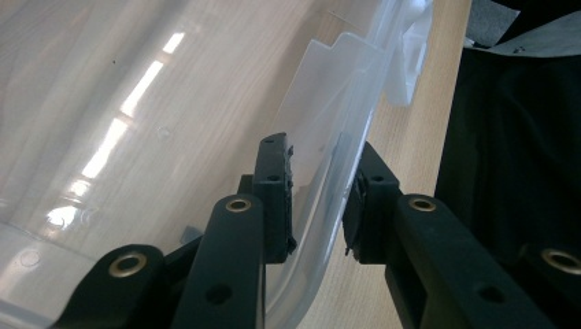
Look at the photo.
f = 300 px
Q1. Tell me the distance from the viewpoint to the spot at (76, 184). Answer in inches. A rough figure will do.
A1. Maybe 6 inches.

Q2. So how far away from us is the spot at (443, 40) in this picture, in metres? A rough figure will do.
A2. The depth is 0.25 metres.

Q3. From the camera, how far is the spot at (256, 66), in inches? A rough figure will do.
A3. About 8 inches.

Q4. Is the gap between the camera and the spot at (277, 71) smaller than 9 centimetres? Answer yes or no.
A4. No

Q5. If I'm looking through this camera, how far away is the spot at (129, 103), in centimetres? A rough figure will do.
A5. Roughly 17 centimetres from the viewpoint.

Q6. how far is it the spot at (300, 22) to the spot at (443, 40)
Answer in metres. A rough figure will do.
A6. 0.12 metres

